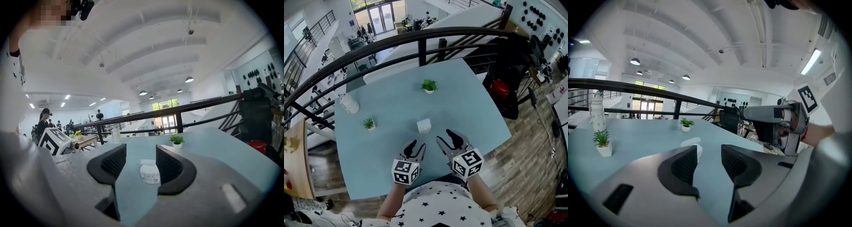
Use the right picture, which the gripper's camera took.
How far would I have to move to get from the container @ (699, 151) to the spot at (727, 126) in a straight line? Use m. 1.298 m
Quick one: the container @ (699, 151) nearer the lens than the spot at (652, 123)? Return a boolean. true
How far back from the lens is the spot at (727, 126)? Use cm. 143.1 cm
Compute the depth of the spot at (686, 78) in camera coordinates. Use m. 3.806 m
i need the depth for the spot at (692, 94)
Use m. 5.119 m
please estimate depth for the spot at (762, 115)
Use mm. 107 mm
